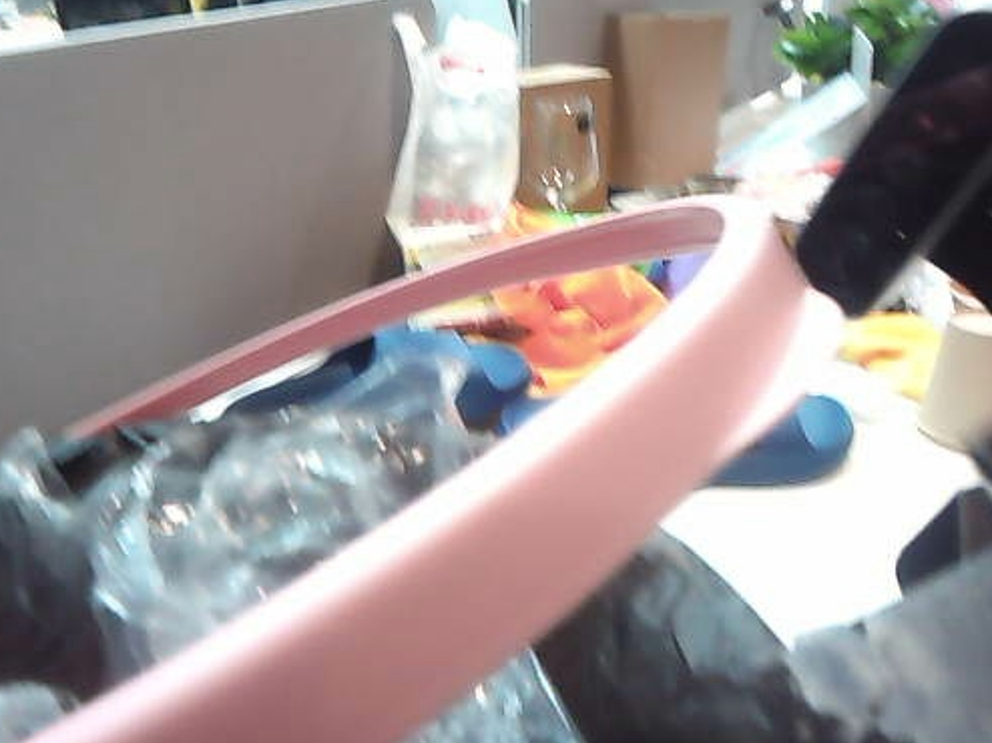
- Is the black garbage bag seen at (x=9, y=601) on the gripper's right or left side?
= left
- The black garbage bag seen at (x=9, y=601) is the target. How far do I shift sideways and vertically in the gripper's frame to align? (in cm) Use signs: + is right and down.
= -8.4, 8.7
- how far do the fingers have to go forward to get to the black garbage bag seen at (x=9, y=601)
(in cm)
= 8.8
